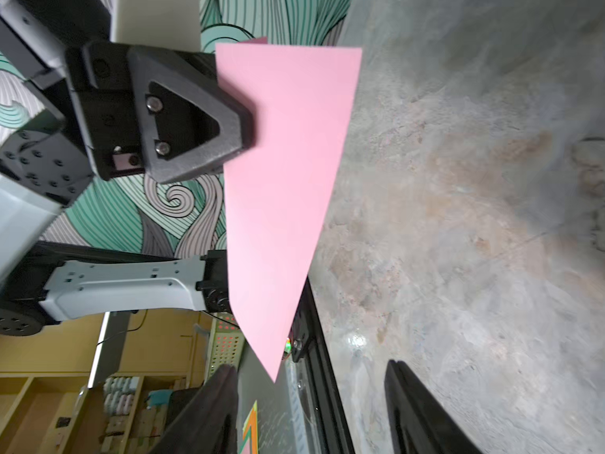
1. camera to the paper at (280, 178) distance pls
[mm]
Close to 107 millimeters.
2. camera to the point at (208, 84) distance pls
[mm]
Close to 113 millimeters.
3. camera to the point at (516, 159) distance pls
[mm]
Close to 155 millimeters.
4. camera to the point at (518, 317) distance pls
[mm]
Close to 143 millimeters.
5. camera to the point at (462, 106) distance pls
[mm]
Close to 200 millimeters.
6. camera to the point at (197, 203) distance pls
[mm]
Close to 693 millimeters.
